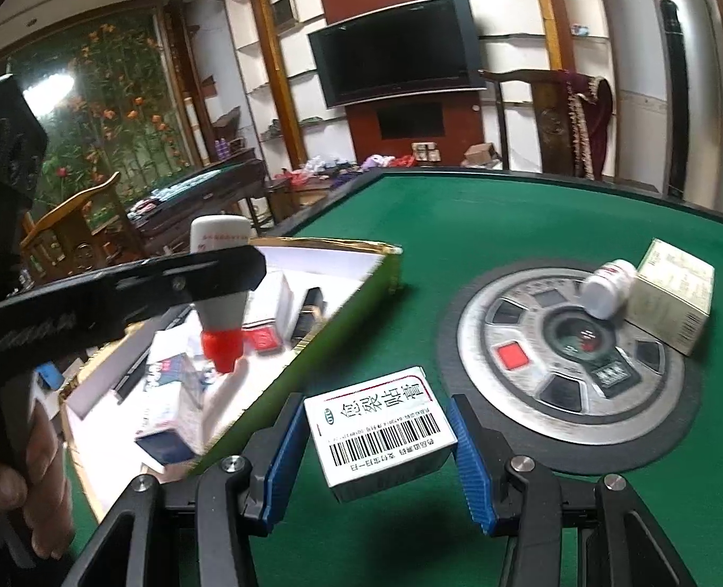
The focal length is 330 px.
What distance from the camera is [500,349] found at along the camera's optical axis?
0.218 metres

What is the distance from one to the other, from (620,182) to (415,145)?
1423mm

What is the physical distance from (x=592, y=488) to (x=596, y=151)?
121.8 cm

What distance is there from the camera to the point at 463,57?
156.7 cm

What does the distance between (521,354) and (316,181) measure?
2.486 metres

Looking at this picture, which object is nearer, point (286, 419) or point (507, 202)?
point (286, 419)

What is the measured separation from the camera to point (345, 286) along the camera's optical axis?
0.329m

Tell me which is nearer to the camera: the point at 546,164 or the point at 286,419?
the point at 286,419

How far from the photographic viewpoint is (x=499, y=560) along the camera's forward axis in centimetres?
10.7

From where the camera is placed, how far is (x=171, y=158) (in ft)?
8.573

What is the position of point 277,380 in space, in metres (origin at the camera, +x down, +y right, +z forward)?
(0.051, -0.050, 0.186)

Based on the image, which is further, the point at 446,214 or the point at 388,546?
the point at 446,214

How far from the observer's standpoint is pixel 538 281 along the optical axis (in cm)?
27.1

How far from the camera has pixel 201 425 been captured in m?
0.192

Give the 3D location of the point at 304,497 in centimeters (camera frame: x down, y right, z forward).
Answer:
(11.4, -3.4, 15.8)

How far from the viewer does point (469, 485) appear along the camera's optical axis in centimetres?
7.6

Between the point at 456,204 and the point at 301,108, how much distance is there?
262.8 centimetres

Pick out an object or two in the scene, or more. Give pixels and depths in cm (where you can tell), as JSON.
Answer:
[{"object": "cream carton", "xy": [674, 296]}, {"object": "green table", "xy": [541, 211], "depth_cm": 39.8}, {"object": "small white barcode carton", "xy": [382, 423], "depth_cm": 10.0}, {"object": "white pill bottle", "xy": [608, 288], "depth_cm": 19.7}, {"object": "box", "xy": [329, 323], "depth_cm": 22.2}]
